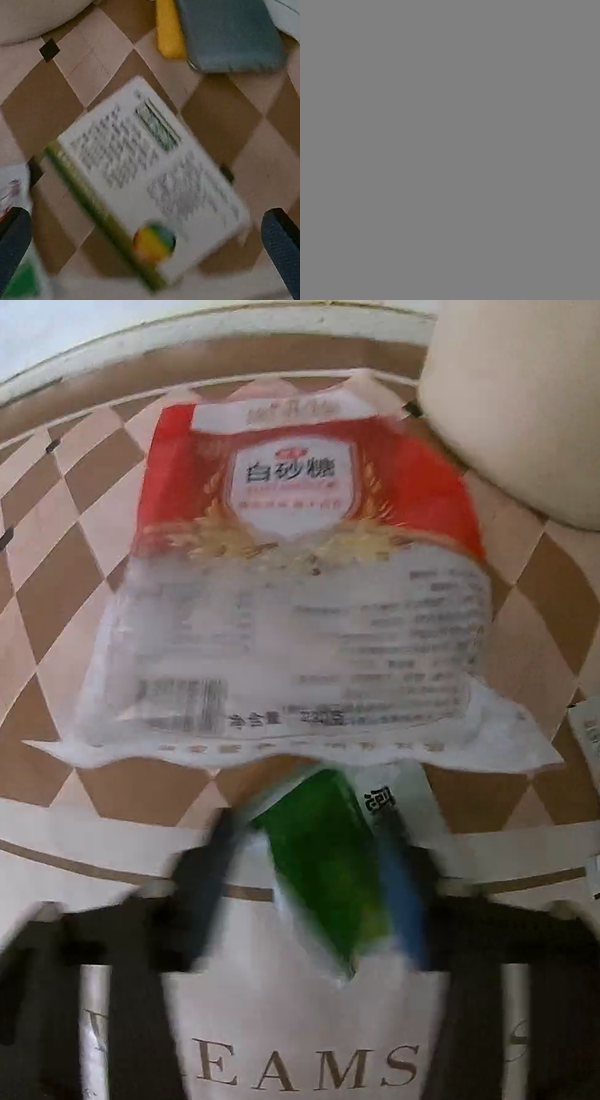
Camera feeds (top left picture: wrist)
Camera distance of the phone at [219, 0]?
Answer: 0.180 m
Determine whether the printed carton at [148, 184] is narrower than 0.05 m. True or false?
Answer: false
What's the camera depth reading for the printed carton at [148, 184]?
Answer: 0.142 m
